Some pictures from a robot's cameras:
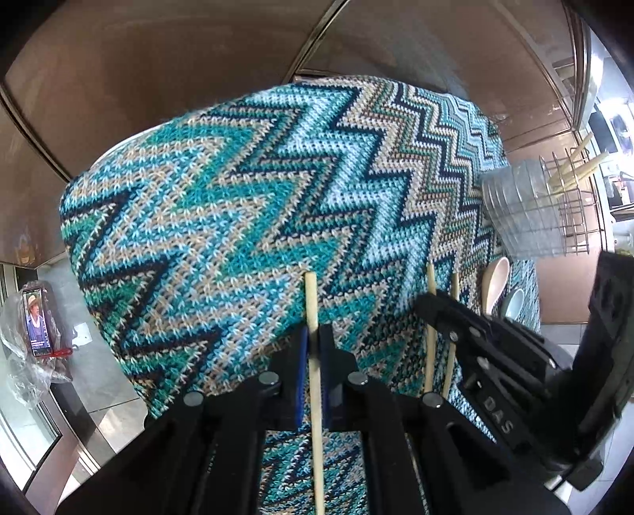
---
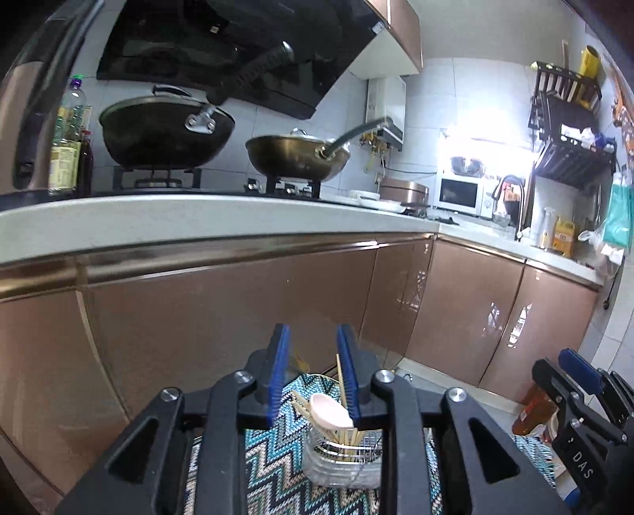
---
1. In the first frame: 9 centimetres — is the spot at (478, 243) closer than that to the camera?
No.
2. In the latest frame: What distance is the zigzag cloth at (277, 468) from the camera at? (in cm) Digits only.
25.5
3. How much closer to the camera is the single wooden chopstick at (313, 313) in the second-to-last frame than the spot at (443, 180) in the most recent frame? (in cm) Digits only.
126.1
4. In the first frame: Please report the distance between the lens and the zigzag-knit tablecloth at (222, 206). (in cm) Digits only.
10.7
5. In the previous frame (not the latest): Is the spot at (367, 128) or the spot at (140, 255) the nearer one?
spot at (140, 255)
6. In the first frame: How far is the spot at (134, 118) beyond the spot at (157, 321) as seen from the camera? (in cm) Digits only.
5.6
